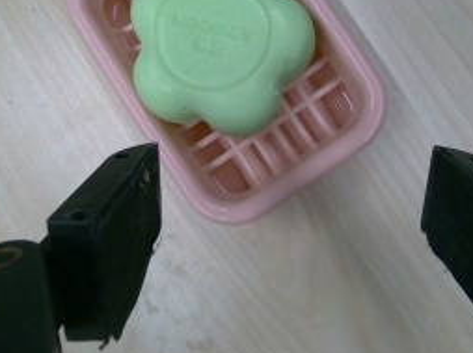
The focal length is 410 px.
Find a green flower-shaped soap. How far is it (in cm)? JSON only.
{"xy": [222, 39], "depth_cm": 13.1}
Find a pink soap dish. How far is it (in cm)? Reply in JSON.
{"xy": [349, 132], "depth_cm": 14.8}
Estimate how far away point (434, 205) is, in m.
0.094
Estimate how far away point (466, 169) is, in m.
0.083
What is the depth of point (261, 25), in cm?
13.1
